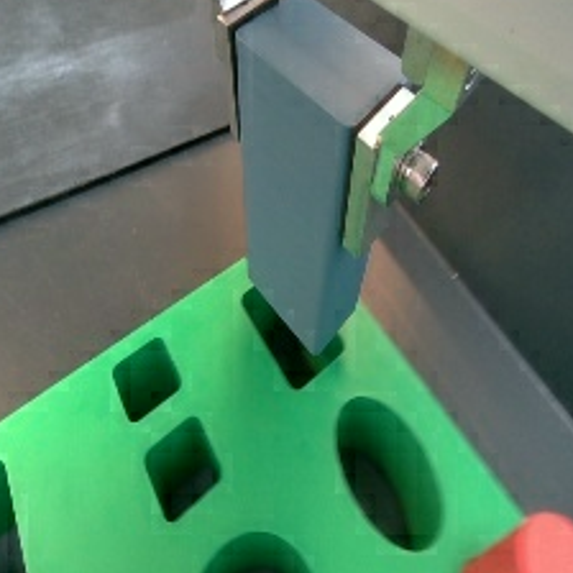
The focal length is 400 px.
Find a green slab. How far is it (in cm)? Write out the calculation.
Position in the image: (93, 464)
Endpoints: (8, 419), (448, 419)
Span in pixels = 448 - 8 = 440 px
Actual span ~ 20.5 cm
Distance = focal length * actual span / span in pixels = 400 * 20.5 / 440 = 18.6 cm
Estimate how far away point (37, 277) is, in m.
0.281
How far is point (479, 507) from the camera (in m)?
0.171
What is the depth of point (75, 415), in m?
0.183
